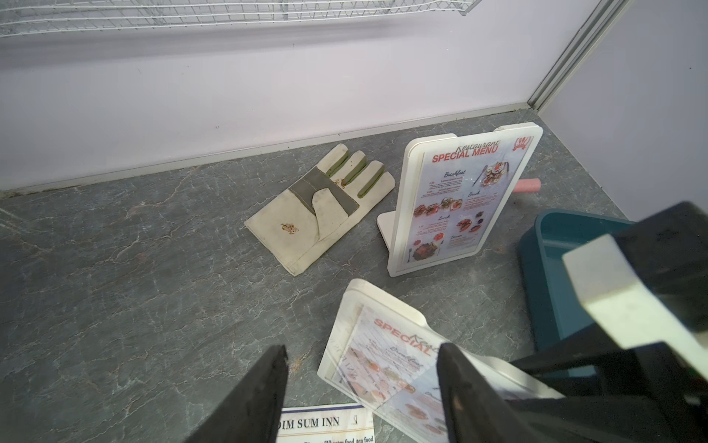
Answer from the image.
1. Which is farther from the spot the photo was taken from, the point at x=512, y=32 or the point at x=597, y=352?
The more distant is the point at x=512, y=32.
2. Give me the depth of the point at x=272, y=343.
Maybe 34.4 cm.
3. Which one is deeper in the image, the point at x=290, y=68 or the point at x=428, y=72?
I'd go with the point at x=428, y=72.
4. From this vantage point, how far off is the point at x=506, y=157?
Approximately 29.9 cm.
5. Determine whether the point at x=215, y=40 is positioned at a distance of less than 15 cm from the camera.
no
